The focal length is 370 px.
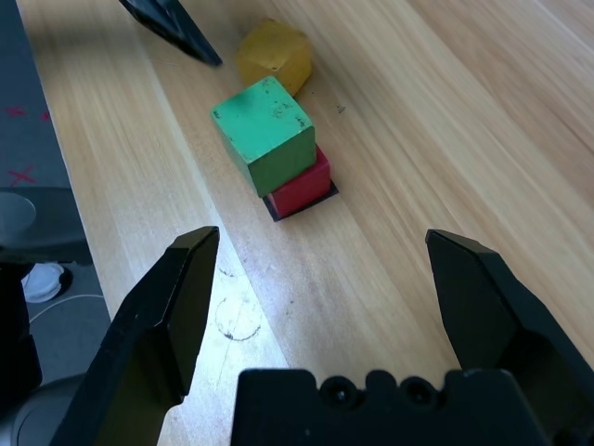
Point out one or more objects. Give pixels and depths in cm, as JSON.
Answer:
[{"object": "green block", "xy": [264, 133], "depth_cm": 18.8}, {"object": "yellow block", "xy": [274, 56], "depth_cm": 25.6}, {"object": "red block", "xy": [302, 186], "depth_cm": 22.7}]

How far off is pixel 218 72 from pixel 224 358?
22.5cm

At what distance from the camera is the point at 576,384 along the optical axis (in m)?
0.068

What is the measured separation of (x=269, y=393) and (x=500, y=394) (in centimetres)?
3.7

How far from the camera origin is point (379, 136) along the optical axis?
10.56 inches

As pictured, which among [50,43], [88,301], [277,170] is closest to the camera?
[277,170]

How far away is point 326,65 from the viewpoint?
298mm

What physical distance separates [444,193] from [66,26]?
0.370 meters

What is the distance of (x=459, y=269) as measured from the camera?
0.344 feet

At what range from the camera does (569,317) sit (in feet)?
0.684

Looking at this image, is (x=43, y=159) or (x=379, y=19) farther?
(x=43, y=159)

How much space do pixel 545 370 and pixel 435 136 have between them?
8.51 inches

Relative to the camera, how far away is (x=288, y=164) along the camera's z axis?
0.672 ft

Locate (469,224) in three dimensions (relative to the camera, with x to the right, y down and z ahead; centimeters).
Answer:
(11.5, 0.1, 23.7)

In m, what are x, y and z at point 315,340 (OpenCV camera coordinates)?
(0.014, 0.070, 0.219)

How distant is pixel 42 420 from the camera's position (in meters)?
0.311

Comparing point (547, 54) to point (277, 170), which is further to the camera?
point (547, 54)

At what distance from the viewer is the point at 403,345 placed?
21.3 centimetres
